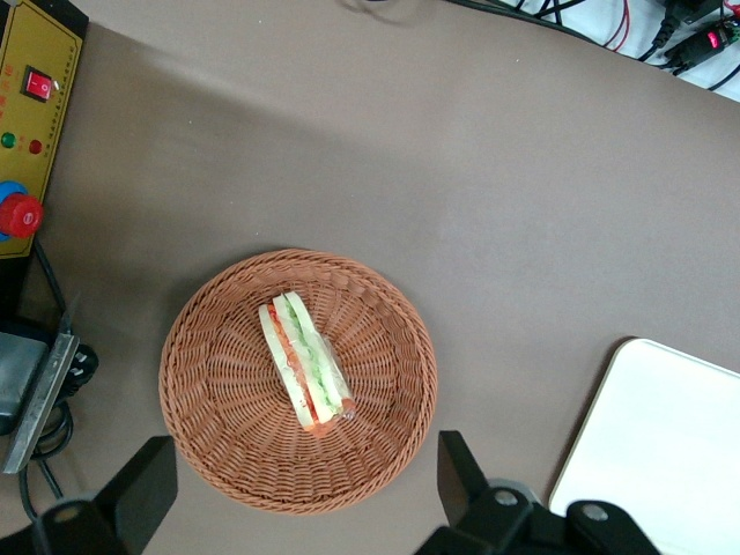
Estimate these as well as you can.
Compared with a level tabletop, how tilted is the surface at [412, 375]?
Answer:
62°.
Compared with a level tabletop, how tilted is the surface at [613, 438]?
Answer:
0°.
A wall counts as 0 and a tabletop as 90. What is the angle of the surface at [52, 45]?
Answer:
3°.
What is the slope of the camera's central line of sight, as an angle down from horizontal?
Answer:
83°.
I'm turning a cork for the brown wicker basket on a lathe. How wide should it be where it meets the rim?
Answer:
0.275 metres.
